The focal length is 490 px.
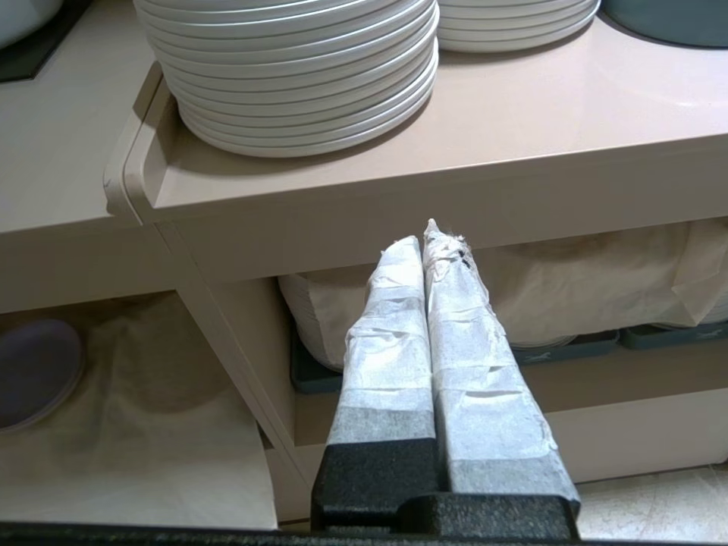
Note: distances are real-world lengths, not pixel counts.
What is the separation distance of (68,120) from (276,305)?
1.219 feet

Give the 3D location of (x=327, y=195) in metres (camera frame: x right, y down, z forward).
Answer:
(-0.029, -0.061, 0.389)

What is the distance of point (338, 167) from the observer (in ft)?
1.292

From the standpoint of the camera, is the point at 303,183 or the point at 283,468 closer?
the point at 303,183

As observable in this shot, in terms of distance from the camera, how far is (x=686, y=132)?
382 millimetres

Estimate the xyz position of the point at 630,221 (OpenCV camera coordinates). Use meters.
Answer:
(0.249, -0.048, 0.447)

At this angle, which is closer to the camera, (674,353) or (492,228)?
(492,228)

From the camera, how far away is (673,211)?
0.445 m

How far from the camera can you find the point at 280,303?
0.785 metres

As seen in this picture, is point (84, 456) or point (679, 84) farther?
point (84, 456)

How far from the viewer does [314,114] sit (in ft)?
1.206

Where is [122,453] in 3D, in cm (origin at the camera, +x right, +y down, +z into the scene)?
(-36.6, 27.4, 74.5)

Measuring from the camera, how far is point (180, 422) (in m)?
0.746

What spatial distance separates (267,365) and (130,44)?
0.426 m

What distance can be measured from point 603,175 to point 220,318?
384 millimetres

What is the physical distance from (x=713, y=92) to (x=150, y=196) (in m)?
0.482

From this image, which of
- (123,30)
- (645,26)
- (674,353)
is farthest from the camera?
(674,353)

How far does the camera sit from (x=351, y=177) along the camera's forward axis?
0.384 m

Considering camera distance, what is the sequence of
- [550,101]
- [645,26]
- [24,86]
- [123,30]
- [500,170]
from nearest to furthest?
[500,170] → [550,101] → [645,26] → [24,86] → [123,30]

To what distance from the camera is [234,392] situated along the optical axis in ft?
2.441

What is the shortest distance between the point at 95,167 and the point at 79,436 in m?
0.519

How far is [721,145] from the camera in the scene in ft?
1.268

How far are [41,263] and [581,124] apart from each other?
18.43 inches
